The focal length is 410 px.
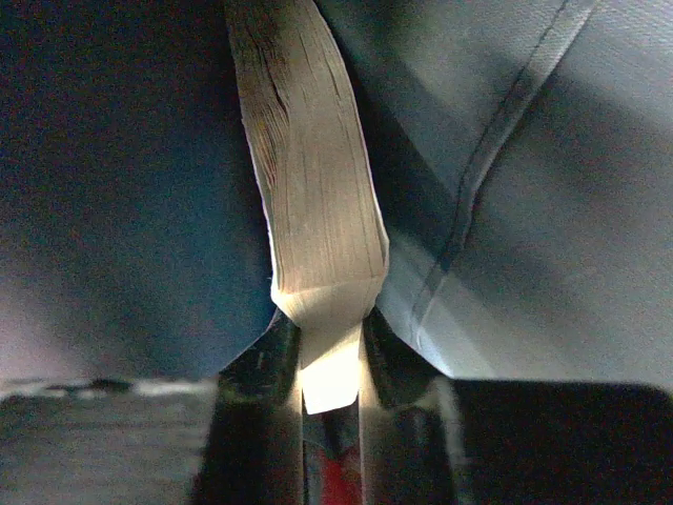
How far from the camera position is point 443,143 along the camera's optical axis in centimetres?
12.4

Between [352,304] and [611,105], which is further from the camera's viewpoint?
[352,304]

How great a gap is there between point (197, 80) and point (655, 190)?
0.13m

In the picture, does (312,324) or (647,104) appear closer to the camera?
(647,104)

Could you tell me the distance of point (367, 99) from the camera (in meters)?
0.15

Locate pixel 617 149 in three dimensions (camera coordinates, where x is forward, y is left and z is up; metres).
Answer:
(0.081, -0.055, 0.021)

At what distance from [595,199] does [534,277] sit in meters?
0.03

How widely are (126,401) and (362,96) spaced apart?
0.14m

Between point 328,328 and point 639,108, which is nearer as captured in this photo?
point 639,108

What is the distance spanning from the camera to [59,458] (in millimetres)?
33

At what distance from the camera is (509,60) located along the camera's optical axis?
92mm

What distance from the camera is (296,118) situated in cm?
12.5

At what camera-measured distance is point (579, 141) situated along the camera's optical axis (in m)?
0.09

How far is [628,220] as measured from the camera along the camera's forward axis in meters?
0.09

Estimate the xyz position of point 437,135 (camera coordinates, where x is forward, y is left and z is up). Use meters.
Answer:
(0.124, -0.029, 0.037)

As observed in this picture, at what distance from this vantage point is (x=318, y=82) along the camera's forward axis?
128mm

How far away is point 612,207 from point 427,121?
5.8cm

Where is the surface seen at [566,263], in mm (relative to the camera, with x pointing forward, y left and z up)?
(105, -58, -2)

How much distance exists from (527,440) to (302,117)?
0.366 ft

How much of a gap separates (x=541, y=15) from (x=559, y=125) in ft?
0.07

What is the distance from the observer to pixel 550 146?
0.09 metres
